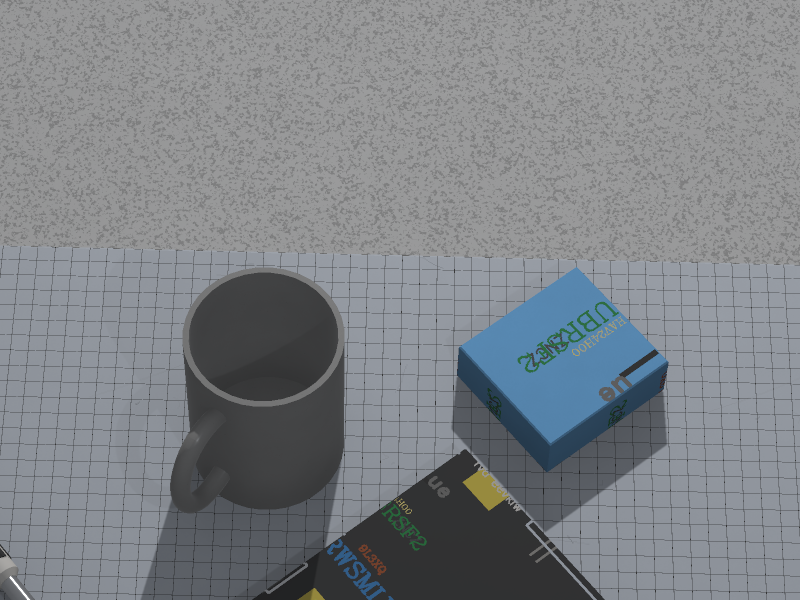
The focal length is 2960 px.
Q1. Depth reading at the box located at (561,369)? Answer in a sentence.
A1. From the lens, the box located at (561,369) is about 1.5 meters away.

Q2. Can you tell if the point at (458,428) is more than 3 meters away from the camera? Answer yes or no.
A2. No

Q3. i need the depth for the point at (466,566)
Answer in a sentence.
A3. The distance from the camera to the point at (466,566) comes out to 1.4 meters.

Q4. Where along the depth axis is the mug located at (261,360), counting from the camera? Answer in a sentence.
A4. The distance from the camera to the mug located at (261,360) is 1.5 meters.

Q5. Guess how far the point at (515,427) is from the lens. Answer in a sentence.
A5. Relative to the camera, the point at (515,427) sits at a depth of 1.5 meters.

